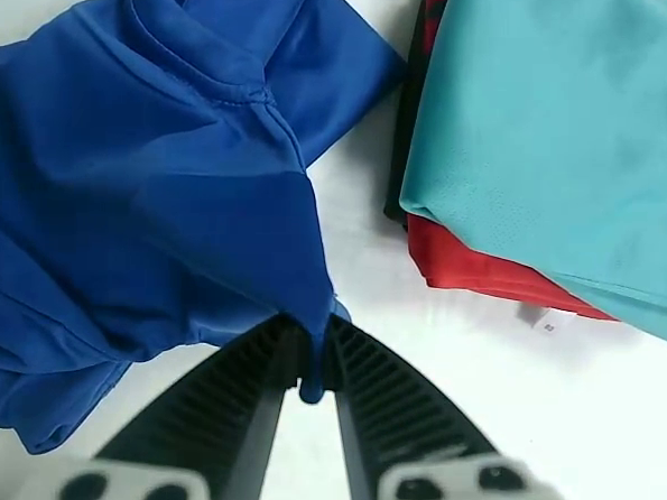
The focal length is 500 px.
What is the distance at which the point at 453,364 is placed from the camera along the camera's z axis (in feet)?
0.846

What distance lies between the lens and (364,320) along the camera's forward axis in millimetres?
254

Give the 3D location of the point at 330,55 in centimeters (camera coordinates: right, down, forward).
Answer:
(-0.1, -8.6, 22.6)

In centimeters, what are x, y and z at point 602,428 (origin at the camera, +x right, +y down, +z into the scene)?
(14.1, 9.4, 26.4)

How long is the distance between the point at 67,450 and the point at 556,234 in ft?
0.780

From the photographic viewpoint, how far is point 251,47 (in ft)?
0.726

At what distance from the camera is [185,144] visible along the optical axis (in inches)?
8.02

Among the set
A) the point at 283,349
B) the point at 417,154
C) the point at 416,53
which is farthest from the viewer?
the point at 416,53

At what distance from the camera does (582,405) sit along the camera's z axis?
263 millimetres

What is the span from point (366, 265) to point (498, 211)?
0.262 feet

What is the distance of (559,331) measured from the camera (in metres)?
0.262

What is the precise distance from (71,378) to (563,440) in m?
0.240

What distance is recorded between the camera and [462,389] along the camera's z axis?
25.8 centimetres

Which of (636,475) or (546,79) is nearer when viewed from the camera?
(546,79)

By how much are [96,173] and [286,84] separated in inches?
3.45

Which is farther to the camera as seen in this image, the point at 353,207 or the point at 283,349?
the point at 353,207

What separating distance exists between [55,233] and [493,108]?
0.182 meters

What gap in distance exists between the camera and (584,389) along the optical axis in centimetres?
26.3

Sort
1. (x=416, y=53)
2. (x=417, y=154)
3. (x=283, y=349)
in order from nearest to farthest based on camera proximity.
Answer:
(x=283, y=349) < (x=417, y=154) < (x=416, y=53)

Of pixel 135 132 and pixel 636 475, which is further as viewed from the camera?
pixel 636 475

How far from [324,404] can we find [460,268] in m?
0.098

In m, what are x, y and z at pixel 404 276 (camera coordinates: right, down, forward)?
(0.036, 0.013, 0.255)

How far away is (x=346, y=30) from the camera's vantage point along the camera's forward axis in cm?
22.6
